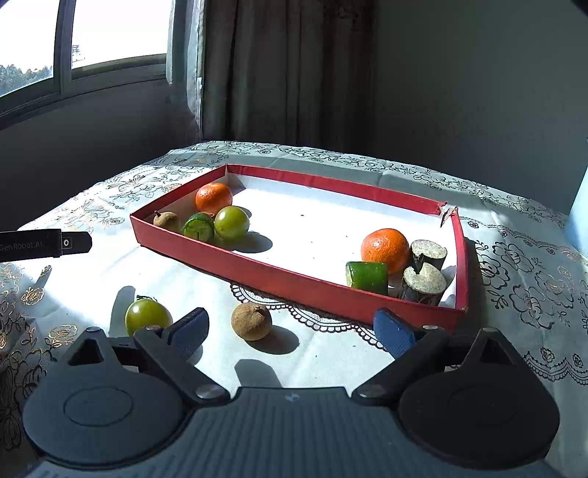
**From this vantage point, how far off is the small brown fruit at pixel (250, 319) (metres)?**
Its depth is about 0.166 m.

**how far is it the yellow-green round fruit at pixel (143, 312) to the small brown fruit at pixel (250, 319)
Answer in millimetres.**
Roughly 69 mm.

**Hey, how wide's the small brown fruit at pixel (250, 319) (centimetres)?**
2.6 cm, roughly.

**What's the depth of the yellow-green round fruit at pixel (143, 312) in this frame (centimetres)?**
15.4 cm.

